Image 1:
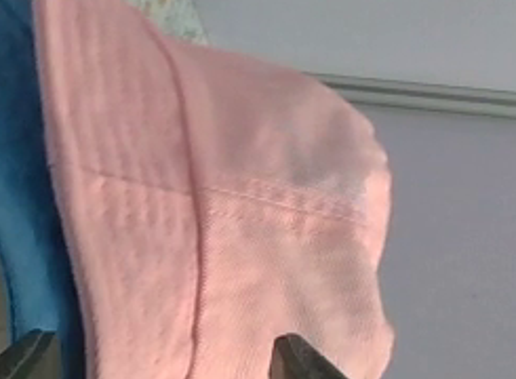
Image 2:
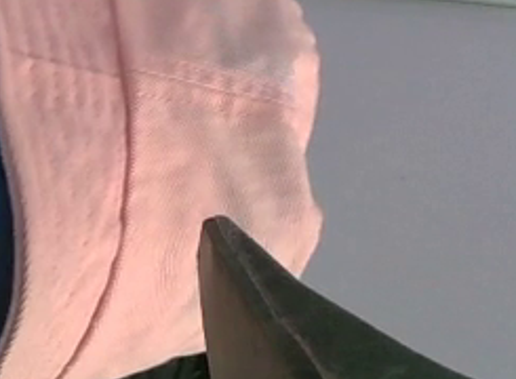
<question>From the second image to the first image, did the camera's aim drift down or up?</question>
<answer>up</answer>
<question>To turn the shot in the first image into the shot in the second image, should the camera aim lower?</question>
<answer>yes</answer>
